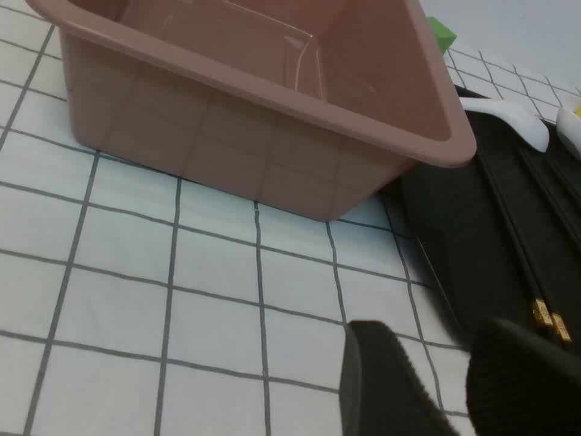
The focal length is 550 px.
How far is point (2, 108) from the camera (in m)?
0.298
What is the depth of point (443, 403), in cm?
27.3
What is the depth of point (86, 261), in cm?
25.2
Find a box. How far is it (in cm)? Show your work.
Pixel: (253, 140)
Endpoints: (69, 111), (463, 111)
Size in pixels = 463 − 69 = 394 px
Physical size ≈ 20.5 cm
Distance from the camera = focal length × physical size ÷ size in pixels = 550 × 20.5 ÷ 394 = 28.6 cm
